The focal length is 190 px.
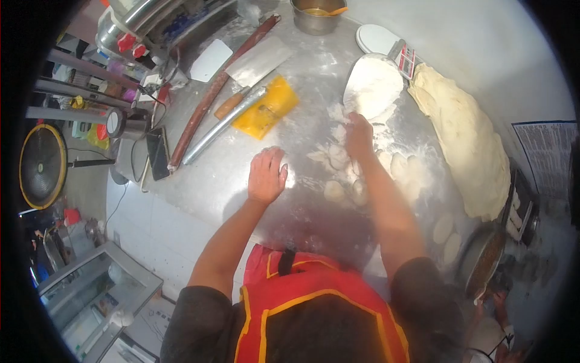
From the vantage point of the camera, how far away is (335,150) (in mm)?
452

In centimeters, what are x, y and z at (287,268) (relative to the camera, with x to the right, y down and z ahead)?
(-3.2, 18.8, 38.5)

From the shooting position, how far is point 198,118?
41.9 cm

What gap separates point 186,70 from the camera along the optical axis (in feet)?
1.349

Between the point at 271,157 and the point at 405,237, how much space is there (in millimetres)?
344

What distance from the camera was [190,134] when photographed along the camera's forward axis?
42.4 cm

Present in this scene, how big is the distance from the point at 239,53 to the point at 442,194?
78.5 centimetres

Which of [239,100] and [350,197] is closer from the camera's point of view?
[239,100]

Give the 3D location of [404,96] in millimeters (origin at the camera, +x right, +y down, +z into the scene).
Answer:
(328, -279, 476)

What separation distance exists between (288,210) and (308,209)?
0.054 metres

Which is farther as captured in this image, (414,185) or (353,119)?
(414,185)

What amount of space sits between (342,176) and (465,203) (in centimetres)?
55.0

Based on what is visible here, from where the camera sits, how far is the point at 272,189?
437 millimetres

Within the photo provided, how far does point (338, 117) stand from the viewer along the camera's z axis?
1.526 feet

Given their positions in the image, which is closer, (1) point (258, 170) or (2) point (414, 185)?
(1) point (258, 170)

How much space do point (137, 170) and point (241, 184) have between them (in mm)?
372

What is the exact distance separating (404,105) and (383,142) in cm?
15.5

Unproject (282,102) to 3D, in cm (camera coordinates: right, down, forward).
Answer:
(-4.9, -21.1, 44.5)

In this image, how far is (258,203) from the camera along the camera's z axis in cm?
42.5

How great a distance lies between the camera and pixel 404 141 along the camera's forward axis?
0.492 metres

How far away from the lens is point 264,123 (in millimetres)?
445
